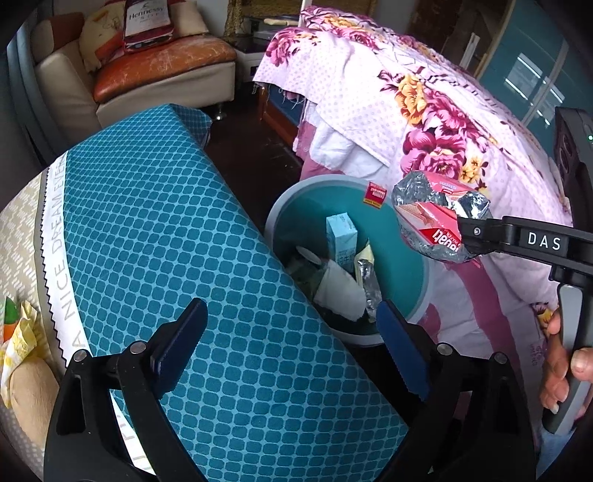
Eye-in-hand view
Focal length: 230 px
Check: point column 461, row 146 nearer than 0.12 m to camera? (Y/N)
N
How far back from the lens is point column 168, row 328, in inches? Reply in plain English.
From the lens, point column 168, row 328 is about 3.2 in away.
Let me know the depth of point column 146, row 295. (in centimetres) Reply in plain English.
In this image, the depth of point column 146, row 295 is roughly 15.3 cm.
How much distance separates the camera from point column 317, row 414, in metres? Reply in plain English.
The camera sees point column 317, row 414 at a depth of 0.130 m.
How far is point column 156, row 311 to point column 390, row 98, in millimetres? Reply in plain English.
The Euclidean distance from point column 156, row 311 to point column 390, row 98 measures 435 mm.
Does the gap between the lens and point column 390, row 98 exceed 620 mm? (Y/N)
N
